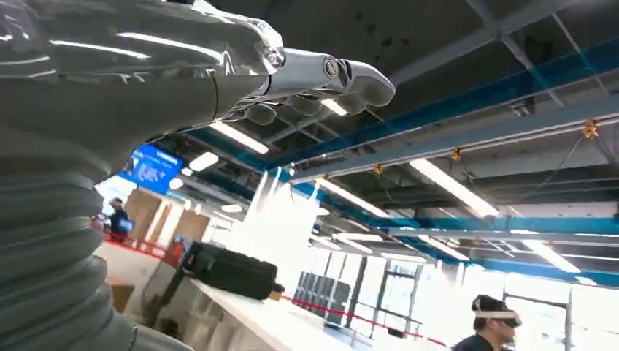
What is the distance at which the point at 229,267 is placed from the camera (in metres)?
0.894

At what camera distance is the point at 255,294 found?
36.29 inches

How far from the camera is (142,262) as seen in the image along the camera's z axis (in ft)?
4.425
